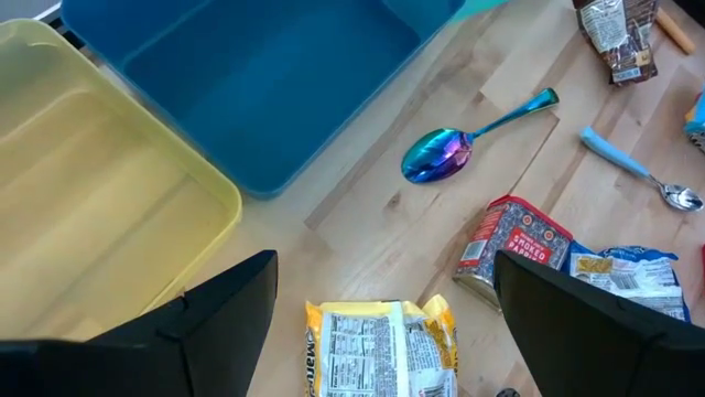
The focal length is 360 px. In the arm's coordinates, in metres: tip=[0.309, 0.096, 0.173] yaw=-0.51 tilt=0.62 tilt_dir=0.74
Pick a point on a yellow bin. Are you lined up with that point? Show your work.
Yellow bin: pixel (99, 210)
Where the gripper would land if it went straight down: (318, 280)
Gap right in the image ≈ -0.164 m
Gap up in the image ≈ 0.050 m
Image right, in the arm's axes = (cos(yaw), sin(yaw)) = (cos(-0.51), sin(-0.51)) = (0.873, -0.488)
Image up, in the arm's axes = (-sin(yaw), cos(yaw)) = (0.488, 0.873)
Move = gap right × image right + gap up × image up = -0.164 × (0.873, -0.488) + 0.050 × (0.488, 0.873) = (-0.119, 0.124) m
Target = tip + move = (0.309, 0.096) + (-0.119, 0.124) = (0.190, 0.220) m
Length of the move = √((-0.119)² + 0.124²) = 0.172 m
Lined up (within 0.02 m)? 0.172 ≥ 0.02, so no
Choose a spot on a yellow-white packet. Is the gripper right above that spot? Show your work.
Yellow-white packet: pixel (380, 347)
Where the gripper would land if it went straight down: (318, 280)
Gap right in the image ≈ 0.040 m
Gap up in the image ≈ -0.047 m
Image right, in the arm's axes = (cos(yaw), sin(yaw)) = (cos(-0.51), sin(-0.51)) = (0.873, -0.488)
Image up, in the arm's axes = (-sin(yaw), cos(yaw)) = (0.488, 0.873)
Move = gap right × image right + gap up × image up = 0.040 × (0.873, -0.488) + (-0.047) × (0.488, 0.873) = (0.012, -0.061) m
Target = tip + move = (0.309, 0.096) + (0.012, -0.061) = (0.321, 0.035) m
Length of the move = √(0.012² + (-0.061)²) = 0.062 m
Lined up (within 0.02 m)? 0.062 ≥ 0.02, so no
